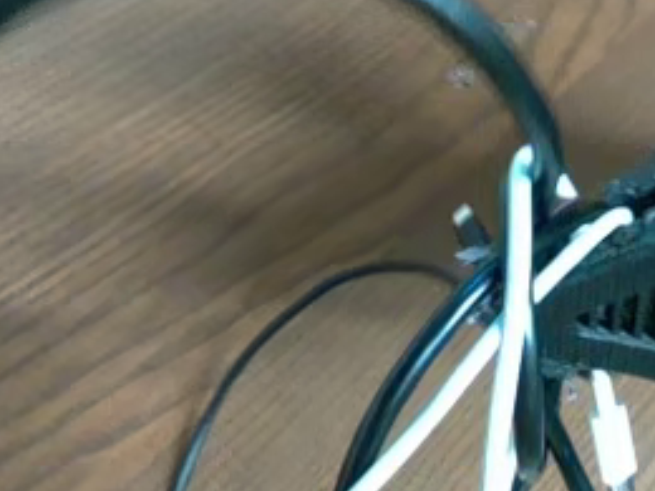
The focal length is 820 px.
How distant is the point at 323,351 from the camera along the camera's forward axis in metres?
0.349

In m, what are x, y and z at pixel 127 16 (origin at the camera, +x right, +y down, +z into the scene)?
(-0.098, -0.114, 0.420)

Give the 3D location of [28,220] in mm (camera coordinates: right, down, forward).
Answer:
(-123, -10, 352)

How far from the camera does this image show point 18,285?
0.337 metres

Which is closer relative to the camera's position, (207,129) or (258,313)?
(258,313)

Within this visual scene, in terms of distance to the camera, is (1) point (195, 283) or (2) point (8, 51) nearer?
(1) point (195, 283)

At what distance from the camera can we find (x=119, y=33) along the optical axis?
1.356ft

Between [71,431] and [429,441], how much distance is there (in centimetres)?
14.1

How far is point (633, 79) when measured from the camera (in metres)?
0.479

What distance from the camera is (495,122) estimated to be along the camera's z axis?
1.433 ft

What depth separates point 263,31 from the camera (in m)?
0.434

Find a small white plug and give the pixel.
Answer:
(618, 439)

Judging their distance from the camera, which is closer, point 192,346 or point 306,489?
point 306,489

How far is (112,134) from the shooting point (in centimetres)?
38.3

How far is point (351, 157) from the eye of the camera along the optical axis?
40.4 cm

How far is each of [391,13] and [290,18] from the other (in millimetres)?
59

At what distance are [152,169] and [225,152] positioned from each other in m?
0.035

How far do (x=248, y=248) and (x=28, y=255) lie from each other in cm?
8.9
